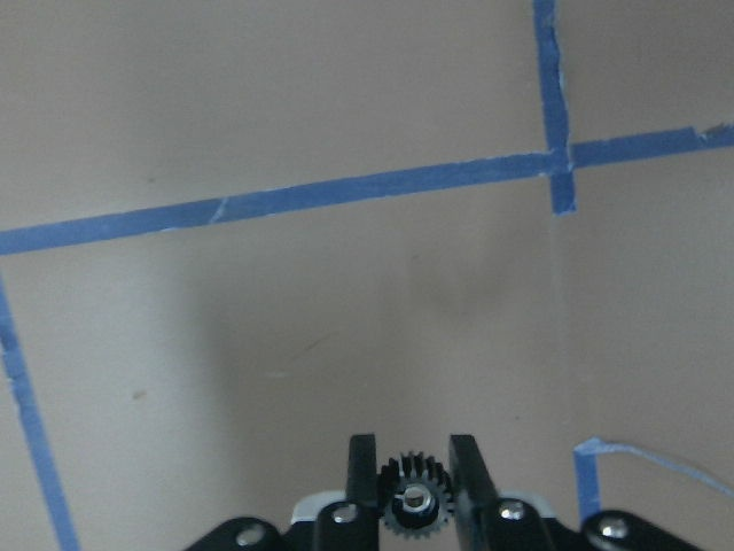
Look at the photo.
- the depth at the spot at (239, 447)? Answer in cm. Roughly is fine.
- Roughly 24 cm
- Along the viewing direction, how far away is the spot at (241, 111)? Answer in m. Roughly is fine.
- Roughly 0.21 m
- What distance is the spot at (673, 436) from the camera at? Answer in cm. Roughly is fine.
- Roughly 23 cm
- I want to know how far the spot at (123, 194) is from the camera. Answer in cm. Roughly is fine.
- Roughly 22 cm
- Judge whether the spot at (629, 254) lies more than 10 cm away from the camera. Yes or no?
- Yes
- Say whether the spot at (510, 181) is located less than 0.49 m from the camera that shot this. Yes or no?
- Yes
